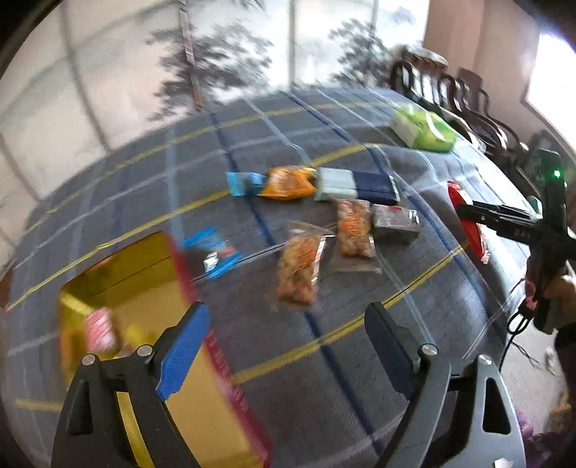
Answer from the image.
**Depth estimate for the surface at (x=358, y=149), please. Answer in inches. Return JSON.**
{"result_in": 12.4}

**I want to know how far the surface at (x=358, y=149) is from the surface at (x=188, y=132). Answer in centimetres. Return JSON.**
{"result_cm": 34.7}

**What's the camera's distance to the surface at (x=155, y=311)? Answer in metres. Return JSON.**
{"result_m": 0.196}

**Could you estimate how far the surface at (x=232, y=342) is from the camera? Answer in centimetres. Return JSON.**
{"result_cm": 18.5}

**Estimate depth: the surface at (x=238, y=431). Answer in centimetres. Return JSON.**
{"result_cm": 13.8}

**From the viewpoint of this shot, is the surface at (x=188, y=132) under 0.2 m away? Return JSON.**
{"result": false}

